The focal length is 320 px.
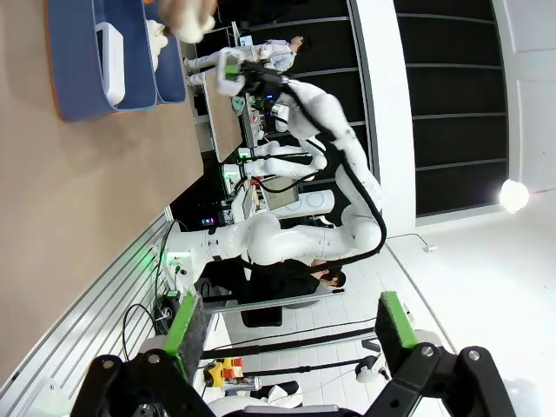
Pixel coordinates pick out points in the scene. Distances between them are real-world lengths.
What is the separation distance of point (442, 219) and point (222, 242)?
407.6 centimetres

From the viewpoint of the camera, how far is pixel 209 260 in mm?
1061

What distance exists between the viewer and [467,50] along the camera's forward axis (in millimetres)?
3420

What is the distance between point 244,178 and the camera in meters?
2.447

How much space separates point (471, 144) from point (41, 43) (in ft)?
15.760

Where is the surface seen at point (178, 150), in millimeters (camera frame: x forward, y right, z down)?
(888, -291, -185)

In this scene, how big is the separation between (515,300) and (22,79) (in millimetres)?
3664

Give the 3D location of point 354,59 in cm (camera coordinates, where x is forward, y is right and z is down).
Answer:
(372.5, 101.2, -202.4)

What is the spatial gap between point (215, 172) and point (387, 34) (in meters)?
3.035

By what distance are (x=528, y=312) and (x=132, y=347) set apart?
129.40 inches

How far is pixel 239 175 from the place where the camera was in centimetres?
242.2

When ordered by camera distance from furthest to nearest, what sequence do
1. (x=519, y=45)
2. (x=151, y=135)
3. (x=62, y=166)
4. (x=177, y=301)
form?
(x=519, y=45) > (x=177, y=301) > (x=151, y=135) > (x=62, y=166)

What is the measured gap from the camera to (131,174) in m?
0.592

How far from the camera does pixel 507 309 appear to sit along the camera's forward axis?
94.59 inches

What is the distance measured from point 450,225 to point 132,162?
174.41 inches

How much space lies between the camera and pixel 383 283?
3.363m

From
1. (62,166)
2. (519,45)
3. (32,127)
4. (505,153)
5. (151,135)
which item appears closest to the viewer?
(32,127)

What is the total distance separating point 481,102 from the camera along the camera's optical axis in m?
3.657

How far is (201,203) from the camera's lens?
2.261 meters

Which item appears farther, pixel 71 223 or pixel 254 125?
pixel 254 125

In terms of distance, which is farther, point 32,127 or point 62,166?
point 62,166

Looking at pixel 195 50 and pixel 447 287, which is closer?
pixel 447 287

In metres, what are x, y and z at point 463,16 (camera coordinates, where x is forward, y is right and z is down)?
(3.248, 2.624, -2.764)
